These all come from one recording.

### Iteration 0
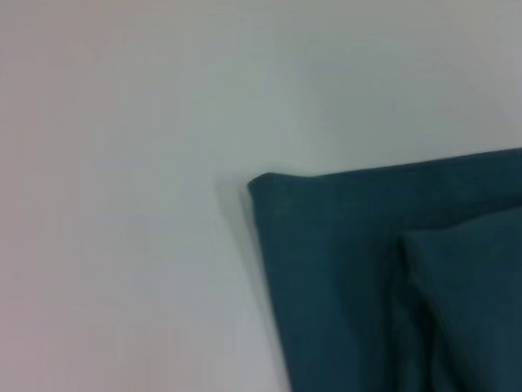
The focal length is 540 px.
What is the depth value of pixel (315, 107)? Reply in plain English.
About 26.8 cm from the camera.
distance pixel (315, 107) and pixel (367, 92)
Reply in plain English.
Roughly 3.1 cm.

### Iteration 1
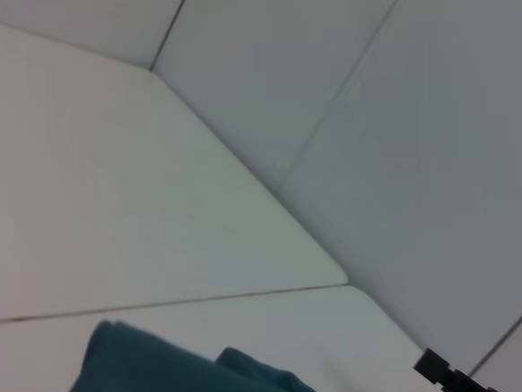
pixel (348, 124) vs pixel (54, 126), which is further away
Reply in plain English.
Farther: pixel (348, 124)
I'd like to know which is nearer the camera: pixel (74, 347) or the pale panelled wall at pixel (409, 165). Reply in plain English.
It's pixel (74, 347).
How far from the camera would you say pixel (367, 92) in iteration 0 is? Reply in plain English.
It's about 27.9 cm away.
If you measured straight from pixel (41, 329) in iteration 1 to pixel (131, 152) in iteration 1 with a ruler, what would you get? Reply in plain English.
My estimate is 35.3 cm.
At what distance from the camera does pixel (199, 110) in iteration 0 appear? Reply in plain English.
Looks like 25.5 cm.
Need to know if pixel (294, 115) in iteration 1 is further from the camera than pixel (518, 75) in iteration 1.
yes
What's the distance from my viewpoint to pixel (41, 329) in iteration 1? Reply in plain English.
Its depth is about 38.3 cm.
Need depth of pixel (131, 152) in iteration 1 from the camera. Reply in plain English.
Its depth is about 70.3 cm.
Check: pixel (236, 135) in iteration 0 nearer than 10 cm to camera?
no
